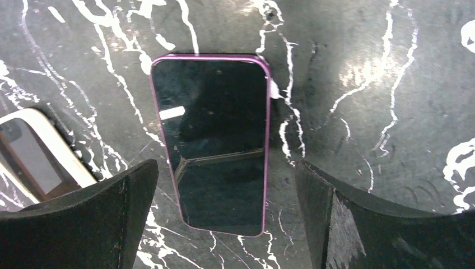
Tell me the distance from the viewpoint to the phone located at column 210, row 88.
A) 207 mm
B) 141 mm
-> B
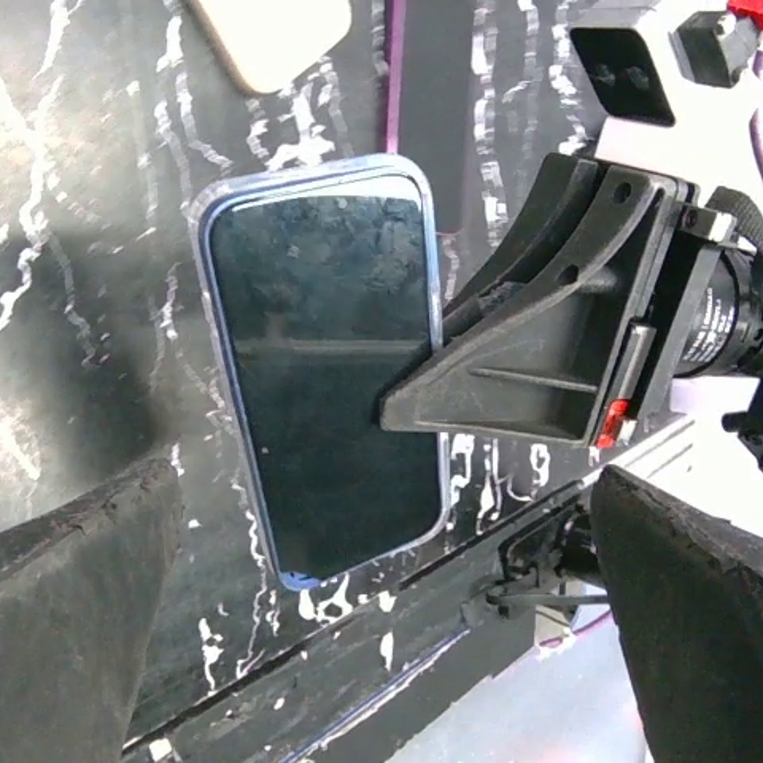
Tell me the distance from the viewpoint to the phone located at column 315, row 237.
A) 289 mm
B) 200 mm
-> B
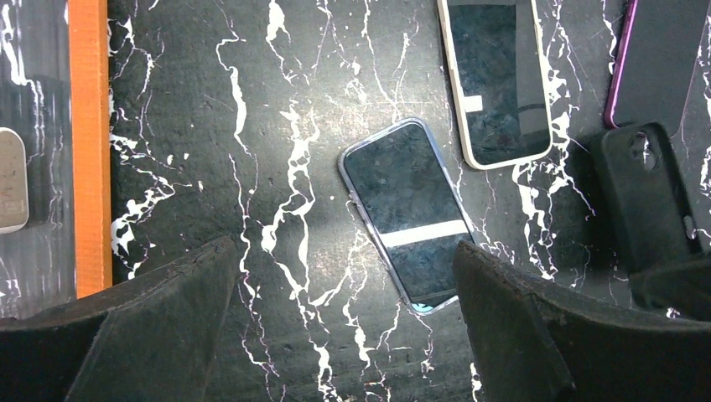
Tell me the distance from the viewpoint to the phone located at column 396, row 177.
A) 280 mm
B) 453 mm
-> A
